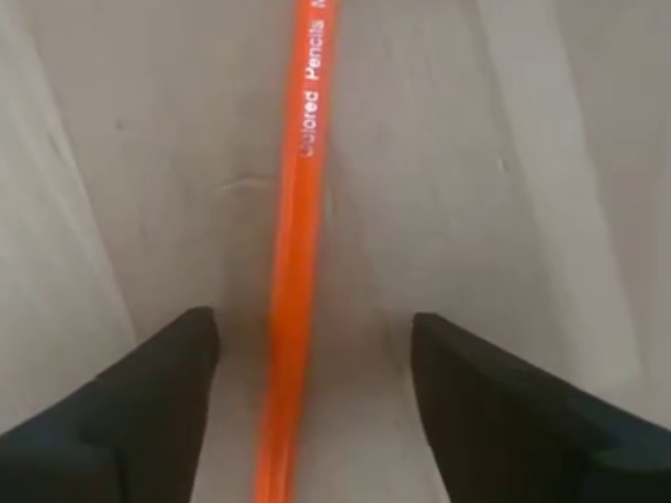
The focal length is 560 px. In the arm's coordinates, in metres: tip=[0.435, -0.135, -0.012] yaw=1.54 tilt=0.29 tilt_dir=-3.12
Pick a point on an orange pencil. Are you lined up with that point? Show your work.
Orange pencil: pixel (283, 396)
Spot straight below the gripper: (309, 356)
Gap right in the image ≈ -0.006 m
Gap up in the image ≈ -0.005 m
Image right, in the arm's axes = (cos(yaw), sin(yaw)) = (cos(1.54), sin(1.54)) = (0.031, 1.000)
Image up, in the arm's axes = (-sin(yaw), cos(yaw)) = (-1.000, 0.031)
Move = gap right * image right + gap up * image up = -0.006 * (0.031, 1.000) + (-0.005) * (-1.000, 0.031) = (0.005, -0.006) m
Goal = tip + move = (0.435, -0.135) + (0.005, -0.006) = (0.440, -0.141) m
Length of the move = sqrt(0.005^2 + (-0.006)^2) = 0.008 m
Lined up (within 0.02 m)? 0.008 < 0.02, so yes
